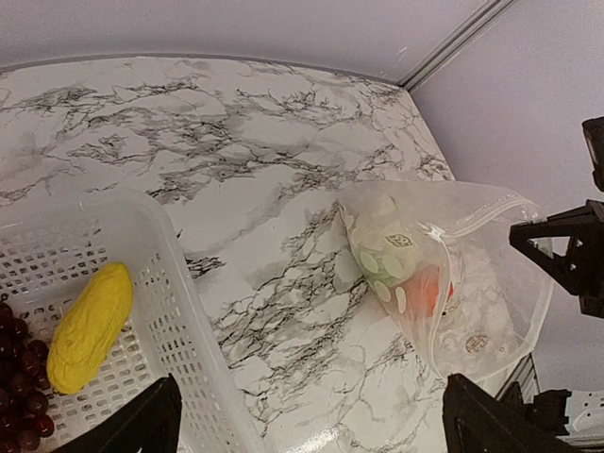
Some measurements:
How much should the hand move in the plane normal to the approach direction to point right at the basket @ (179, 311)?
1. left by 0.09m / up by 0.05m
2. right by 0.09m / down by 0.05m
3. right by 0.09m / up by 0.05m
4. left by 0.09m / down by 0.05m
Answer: 4
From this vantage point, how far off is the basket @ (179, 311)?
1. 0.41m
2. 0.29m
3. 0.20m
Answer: 3
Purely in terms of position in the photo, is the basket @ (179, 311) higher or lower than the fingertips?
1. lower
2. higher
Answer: 2
